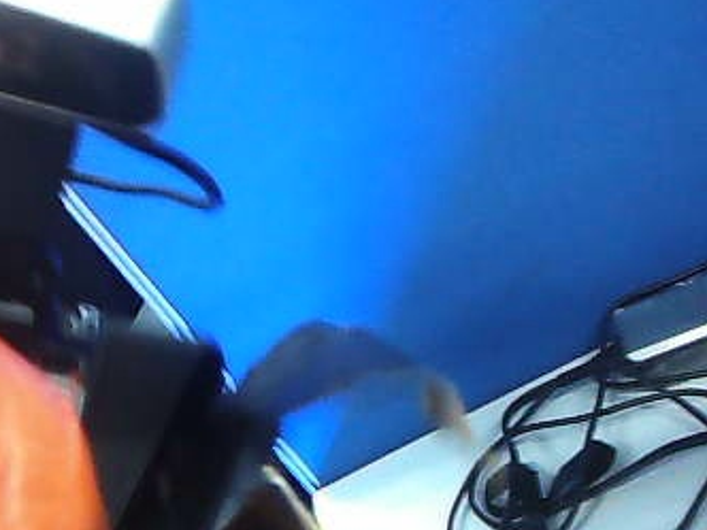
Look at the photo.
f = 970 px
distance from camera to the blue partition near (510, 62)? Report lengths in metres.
approx. 0.525 metres
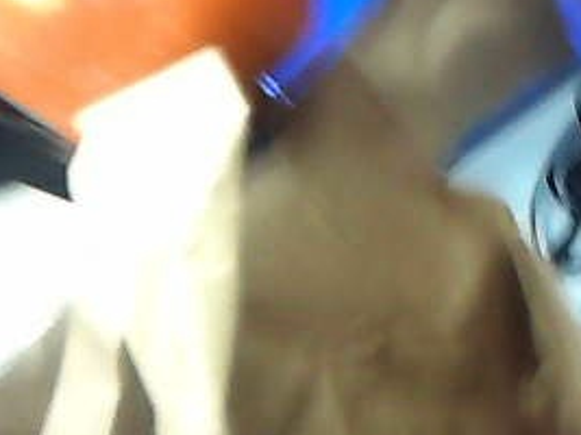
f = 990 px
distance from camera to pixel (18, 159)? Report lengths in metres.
approx. 0.191 metres
